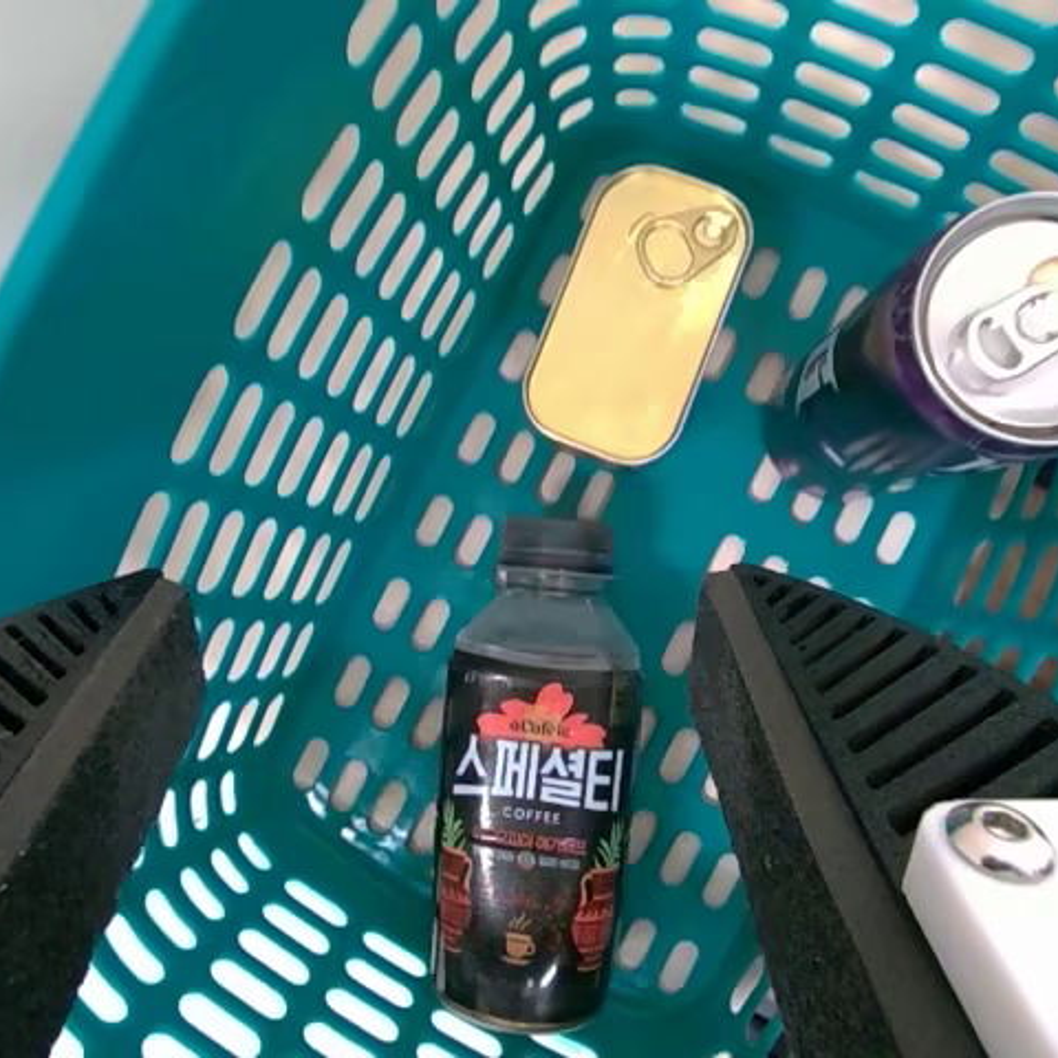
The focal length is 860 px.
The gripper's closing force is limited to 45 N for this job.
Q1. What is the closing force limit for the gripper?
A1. The closing force limit is 45 N.

Q2. Give the depth of the gold flat tin at (x=638, y=316) relative to the camera. (Unit: mm) Leave out the unit.
A2. 294

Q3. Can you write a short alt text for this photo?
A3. An open black gripper above a coffee bottle, a flat gold tin and a dark drink can in a teal basket.

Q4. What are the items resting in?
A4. They are in a teal plastic basket with slotted holes.

Q5. How far apart are the dark drink can at (x=992, y=355) and the coffee bottle at (x=536, y=827) in real space, point to point? (Unit: mm) Leave out the unit.
A5. 182

Q6. width of the gold flat tin at (x=638, y=316)? (Unit: mm) Leave out the unit.
A6. 56

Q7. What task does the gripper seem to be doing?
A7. It seems to be picking up or placing grocery items.

